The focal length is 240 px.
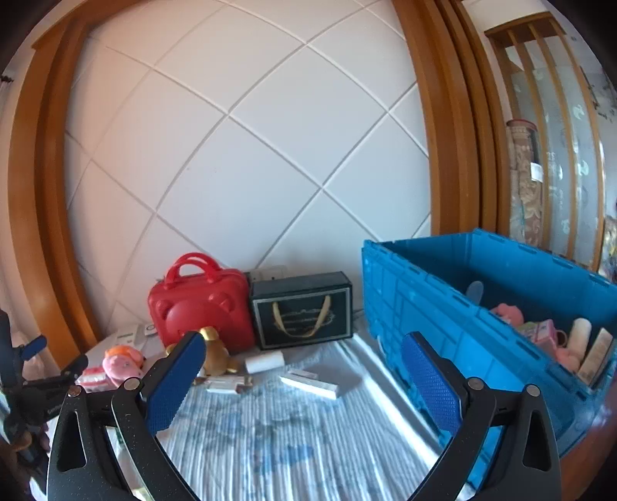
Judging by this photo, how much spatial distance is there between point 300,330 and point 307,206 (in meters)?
0.409

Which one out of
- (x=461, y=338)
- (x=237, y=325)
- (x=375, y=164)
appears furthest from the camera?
(x=375, y=164)

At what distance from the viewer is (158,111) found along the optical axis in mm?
598

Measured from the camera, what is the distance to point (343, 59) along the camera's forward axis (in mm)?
647

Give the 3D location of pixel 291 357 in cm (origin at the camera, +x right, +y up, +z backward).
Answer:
(-3.3, -26.3, -62.0)

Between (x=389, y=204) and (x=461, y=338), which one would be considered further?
(x=389, y=204)

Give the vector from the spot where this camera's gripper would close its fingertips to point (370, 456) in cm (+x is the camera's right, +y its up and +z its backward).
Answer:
(12.0, -31.2, -18.0)

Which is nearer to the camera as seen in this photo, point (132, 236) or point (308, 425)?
point (308, 425)

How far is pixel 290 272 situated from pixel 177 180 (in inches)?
20.35

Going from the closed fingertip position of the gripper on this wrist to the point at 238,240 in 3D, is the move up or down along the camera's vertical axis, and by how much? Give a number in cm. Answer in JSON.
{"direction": "up", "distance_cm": 11.0}

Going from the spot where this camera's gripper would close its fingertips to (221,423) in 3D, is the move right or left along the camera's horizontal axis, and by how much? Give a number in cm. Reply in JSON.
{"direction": "left", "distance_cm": 17.6}

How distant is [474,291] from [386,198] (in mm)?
522

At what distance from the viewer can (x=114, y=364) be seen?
410mm

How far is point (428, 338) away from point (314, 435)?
0.289 m

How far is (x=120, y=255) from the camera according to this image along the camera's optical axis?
71.5cm

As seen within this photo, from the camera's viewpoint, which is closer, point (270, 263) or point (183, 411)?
point (183, 411)

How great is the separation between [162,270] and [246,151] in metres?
0.521

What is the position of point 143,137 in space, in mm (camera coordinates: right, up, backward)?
(-568, 444, -615)

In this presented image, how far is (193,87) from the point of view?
599 millimetres

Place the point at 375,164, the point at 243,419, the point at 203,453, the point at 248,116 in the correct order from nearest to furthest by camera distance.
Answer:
1. the point at 203,453
2. the point at 243,419
3. the point at 248,116
4. the point at 375,164

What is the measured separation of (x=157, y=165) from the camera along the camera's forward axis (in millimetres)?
660

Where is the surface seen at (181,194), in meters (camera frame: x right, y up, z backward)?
(-0.415, 0.229, -0.709)

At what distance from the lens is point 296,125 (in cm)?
71.0

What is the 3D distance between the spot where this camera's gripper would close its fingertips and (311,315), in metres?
0.518

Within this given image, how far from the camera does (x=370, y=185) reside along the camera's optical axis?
0.812 metres

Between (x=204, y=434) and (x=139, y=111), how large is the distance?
1010 mm

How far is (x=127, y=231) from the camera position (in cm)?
69.8
